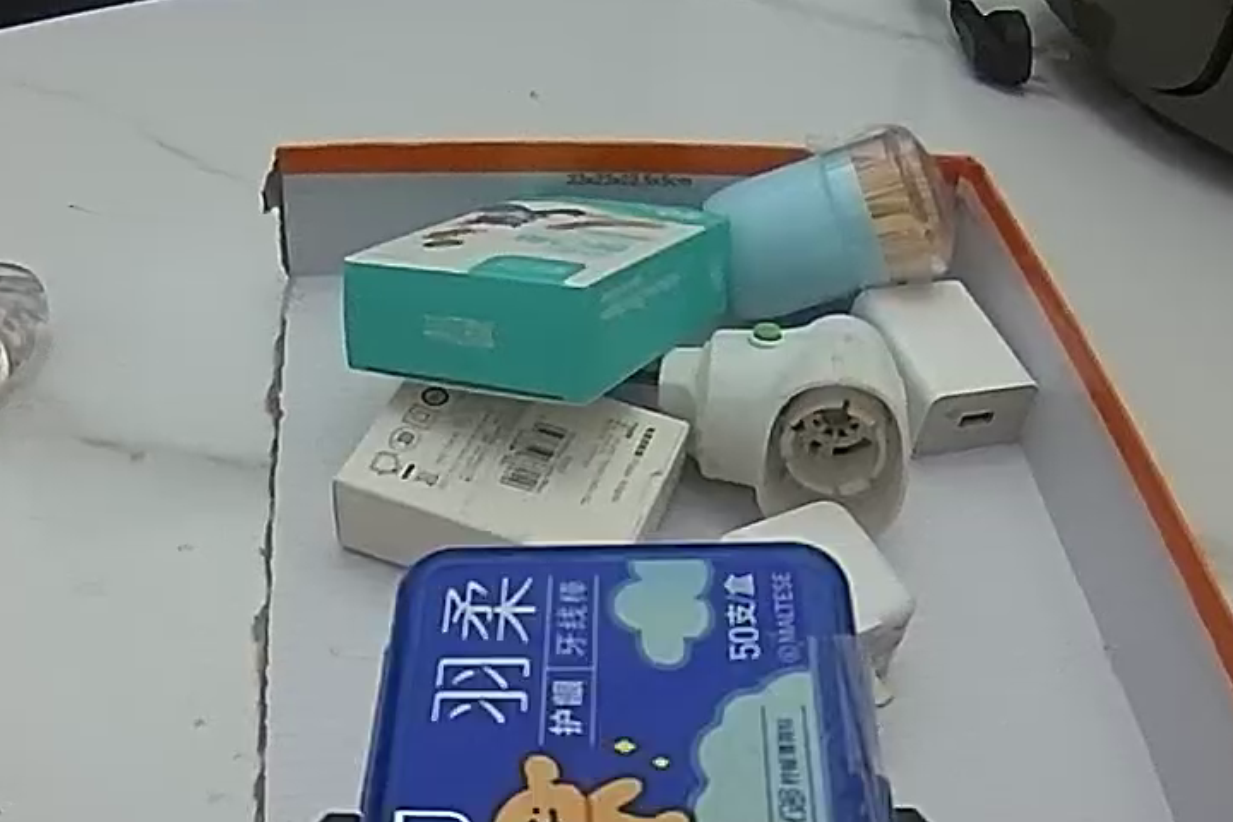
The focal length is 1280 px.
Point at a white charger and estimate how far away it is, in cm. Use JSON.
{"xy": [947, 384], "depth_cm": 35.4}
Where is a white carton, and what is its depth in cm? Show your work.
Location: (511, 478)
Edges: (338, 471), (671, 496)
Span in the image = sqrt((671 - 338)^2 + (496 - 471)^2) = 334 px
Physical span ≈ 8.2 cm
Distance from the camera = focal length * physical span / span in the image = 1280 * 8.2 / 334 = 31.4 cm
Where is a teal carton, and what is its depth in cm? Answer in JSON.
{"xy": [536, 307], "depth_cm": 29.1}
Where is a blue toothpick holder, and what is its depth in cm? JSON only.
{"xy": [836, 221], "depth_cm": 36.2}
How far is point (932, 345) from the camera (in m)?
0.363
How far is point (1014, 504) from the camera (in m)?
0.359
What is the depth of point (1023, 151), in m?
0.502
